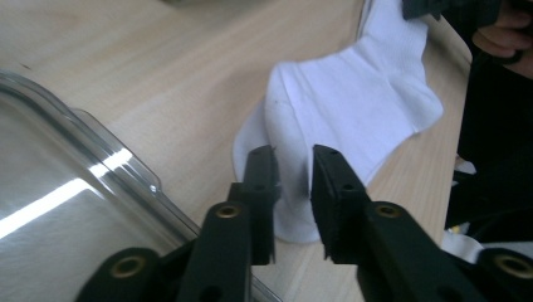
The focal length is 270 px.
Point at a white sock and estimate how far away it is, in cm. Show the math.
Position in the image: (350, 101)
Edges: (284, 63), (384, 162)
Size in the image = sqrt((384 - 284)^2 + (162 - 63)^2) = 141 px
Actual size: about 9.6 cm
Distance from the camera = focal length * actual size / size in the image = 270 * 9.6 / 141 = 18.4 cm
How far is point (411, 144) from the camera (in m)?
0.216
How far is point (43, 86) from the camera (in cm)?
10.3
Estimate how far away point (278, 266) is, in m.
0.122
